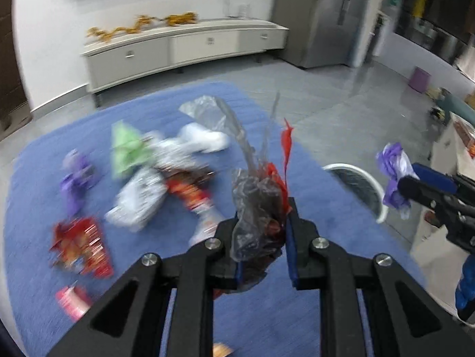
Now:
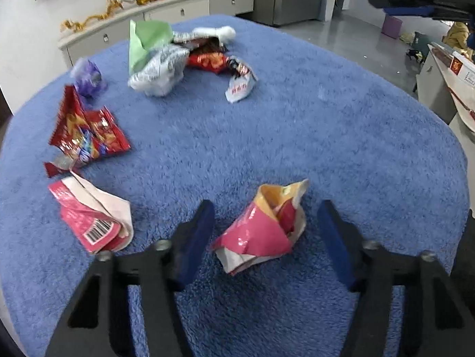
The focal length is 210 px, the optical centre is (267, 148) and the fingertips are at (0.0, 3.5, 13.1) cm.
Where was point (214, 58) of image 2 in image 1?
[189, 194]
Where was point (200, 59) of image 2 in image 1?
[177, 191]
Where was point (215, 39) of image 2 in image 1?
[193, 172]
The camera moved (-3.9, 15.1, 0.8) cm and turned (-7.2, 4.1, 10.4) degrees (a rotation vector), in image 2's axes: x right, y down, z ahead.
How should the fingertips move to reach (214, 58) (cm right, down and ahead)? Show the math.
Same point in image 1: (189, 194)
Lens distortion: too large to triangulate
Estimated depth ≈ 22.9 cm
Right of the camera ≈ -6.2 cm
Down from the camera ≈ -10.6 cm
From the fingertips = (right, down, depth) − fingertips = (-6.2, -10.6, 22.9) − (0.0, 3.5, 13.1) = (-6.2, -14.1, 9.8) cm
Is that point where the fingertips would close? no
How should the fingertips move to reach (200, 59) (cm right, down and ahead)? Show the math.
Same point in image 1: (177, 191)
Lens distortion: too large to triangulate
Estimated depth ≈ 23.2 cm
Right of the camera ≈ -8.1 cm
Down from the camera ≈ -10.9 cm
From the fingertips = (right, down, depth) − fingertips = (-8.1, -10.9, 23.2) − (0.0, 3.5, 13.1) = (-8.1, -14.4, 10.1) cm
Is that point where the fingertips would close? no
